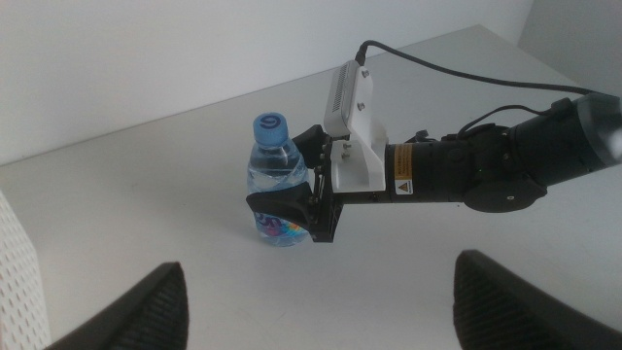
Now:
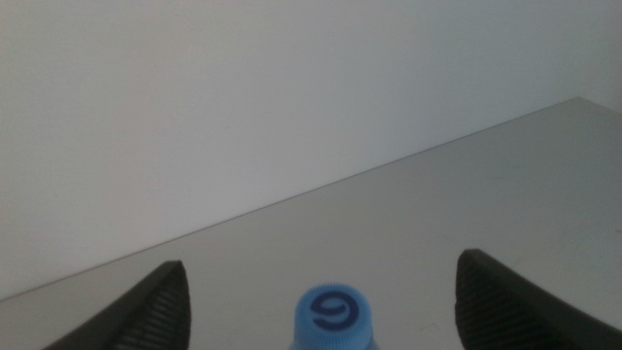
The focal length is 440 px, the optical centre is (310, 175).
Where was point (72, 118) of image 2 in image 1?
[112, 21]
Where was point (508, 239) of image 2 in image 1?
[403, 116]
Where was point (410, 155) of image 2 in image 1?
[348, 57]
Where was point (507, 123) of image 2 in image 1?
[425, 35]
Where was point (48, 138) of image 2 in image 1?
[96, 35]
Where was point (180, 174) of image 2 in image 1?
[182, 64]
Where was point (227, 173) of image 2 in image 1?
[214, 65]
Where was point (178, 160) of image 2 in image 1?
[180, 54]
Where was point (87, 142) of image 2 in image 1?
[121, 38]
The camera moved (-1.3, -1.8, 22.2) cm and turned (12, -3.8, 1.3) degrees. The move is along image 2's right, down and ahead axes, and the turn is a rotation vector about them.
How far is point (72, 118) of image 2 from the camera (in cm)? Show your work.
Match in image 1: (112, 21)
Lens distortion: small
Corrected for the turn = (112, 21) rotated by (-12, 3.8, -1.3) degrees = (152, 125)
Parallax in x = 152 - 72 = 80 px
Pixels from centre = 152 - 310 = -158 px
Depth = (focal length * move right - pixels from centre * move ahead) / parallax = (440 * (-1.3) - (-158) * 22.2) / 80 = (-572 - (-3507.6)) / 80 = 2935.6 / 80 = 36.7 cm
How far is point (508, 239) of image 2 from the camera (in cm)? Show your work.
Match in image 1: (403, 116)
Lens distortion: small
Corrected for the turn = (403, 116) rotated by (-12, 3.8, -1.3) degrees = (433, 206)
Parallax in x = 433 - 508 = -75 px
Pixels from centre = 433 - 310 = 123 px
Depth = (focal length * move right - pixels from centre * move ahead) / parallax = (440 * (-1.3) - 123 * 22.2) / (-75) = (-572 - 2730.6) / (-75) = -3302.6 / (-75) = 44.0 cm
